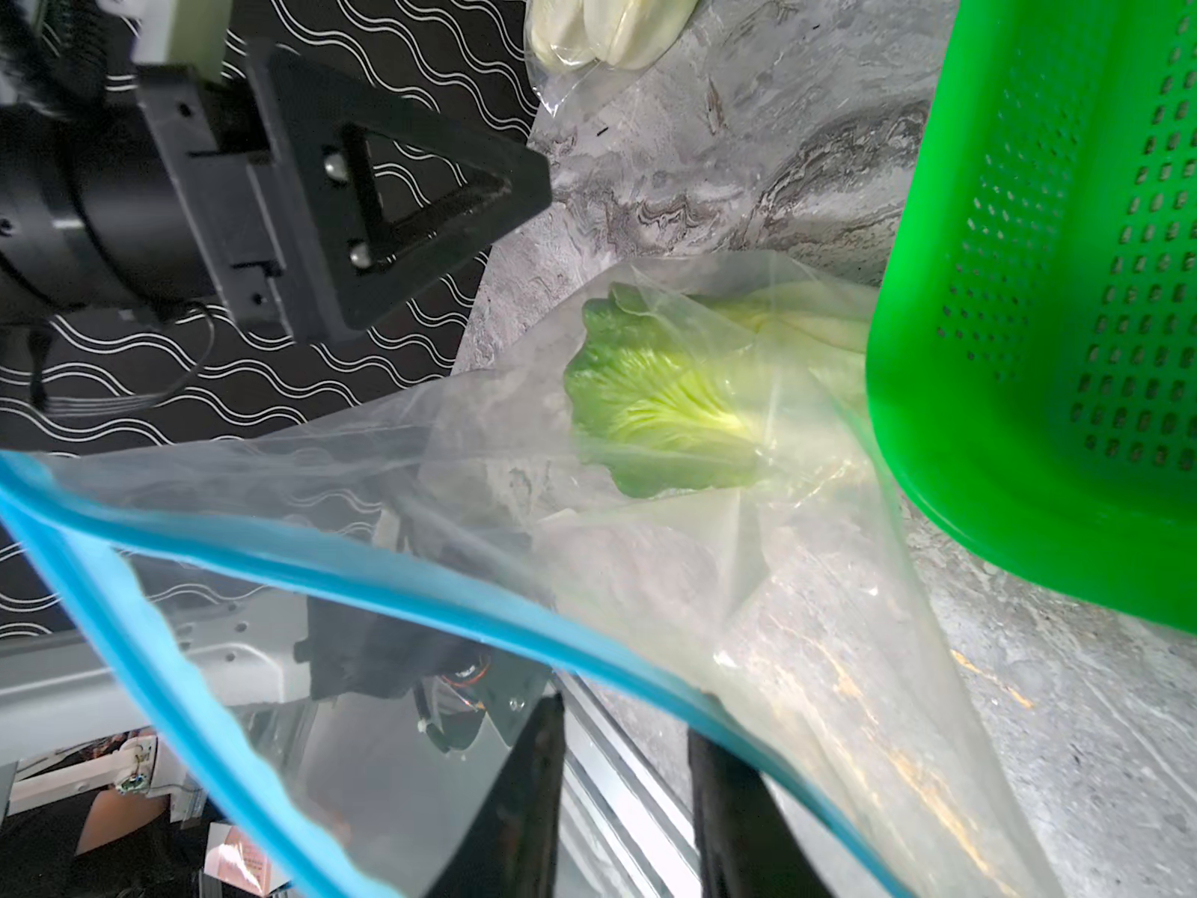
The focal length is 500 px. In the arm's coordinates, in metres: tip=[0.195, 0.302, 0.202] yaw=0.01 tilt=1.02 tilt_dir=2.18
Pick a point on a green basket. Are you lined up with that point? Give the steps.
Green basket: at (1118, 353)
Spot straight below the gripper: (918, 664)
Error right in the image ~ 0.092 m
Error up in the image ~ 0.115 m
Image right, in the arm's axes = (cos(yaw), sin(yaw)) = (cos(0.01), sin(0.01)) = (1.000, 0.010)
Image up, in the arm's axes = (-sin(yaw), cos(yaw)) = (-0.010, 1.000)
Move = error right * image right + error up * image up = 0.092 * (1.000, 0.010) + 0.115 * (-0.010, 1.000) = (0.091, 0.116) m
Goal = tip + move = (0.195, 0.302) + (0.091, 0.116) = (0.286, 0.418) m
Distance to move = sqrt(0.091**2 + 0.116**2) = 0.147 m
Lined up (within 0.02 m)? 0.147 >= 0.02, so no
